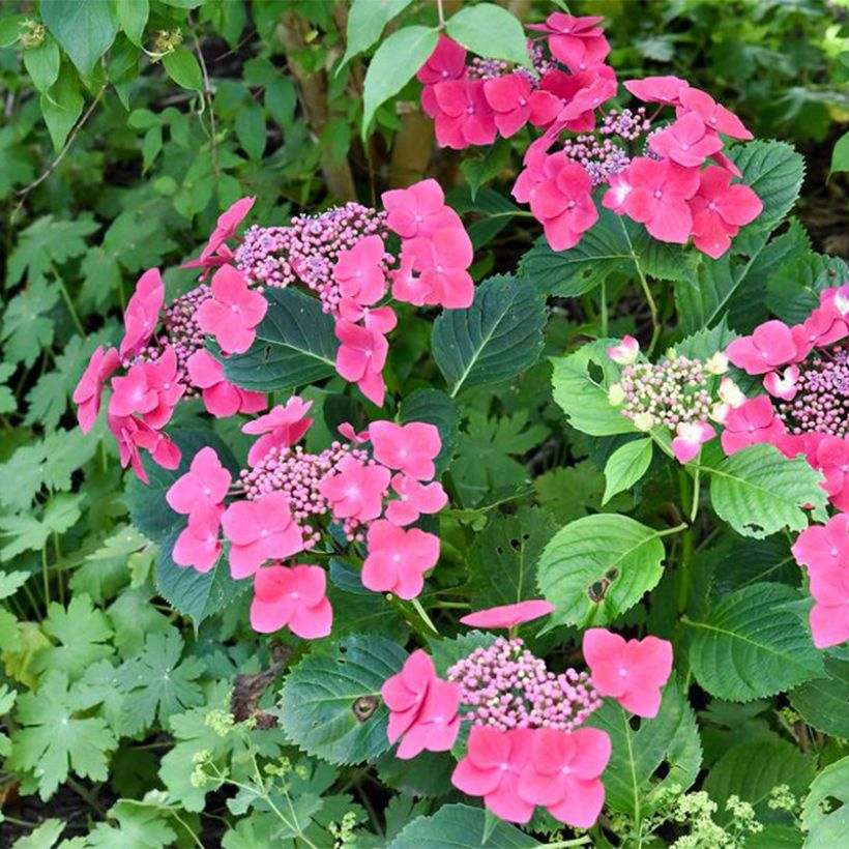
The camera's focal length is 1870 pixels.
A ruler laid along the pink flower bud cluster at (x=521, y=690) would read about 2.5 inches.
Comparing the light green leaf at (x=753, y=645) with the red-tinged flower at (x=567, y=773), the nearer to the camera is the red-tinged flower.
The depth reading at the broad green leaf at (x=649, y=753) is 33.2 inches.
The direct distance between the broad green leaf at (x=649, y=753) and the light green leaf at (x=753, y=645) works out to 2.8 inches.
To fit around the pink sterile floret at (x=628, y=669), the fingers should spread 1.6 inches.
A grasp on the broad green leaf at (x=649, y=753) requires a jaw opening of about 2.5 inches.
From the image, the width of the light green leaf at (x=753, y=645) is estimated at 2.2 inches.
